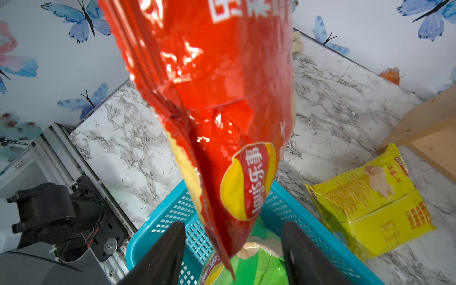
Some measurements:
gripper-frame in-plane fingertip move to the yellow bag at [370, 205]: right by 10.1 in / down by 5.5 in
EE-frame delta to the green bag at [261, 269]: right by 1.3 in / down by 4.1 in / forward by 1.3 in
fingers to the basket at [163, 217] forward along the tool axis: 5.4 in
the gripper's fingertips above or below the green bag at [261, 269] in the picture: above
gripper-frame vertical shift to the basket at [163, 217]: down by 6.1 in
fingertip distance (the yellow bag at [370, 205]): 12.9 in
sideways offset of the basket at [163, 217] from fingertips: left by 4.7 in
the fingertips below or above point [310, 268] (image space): above
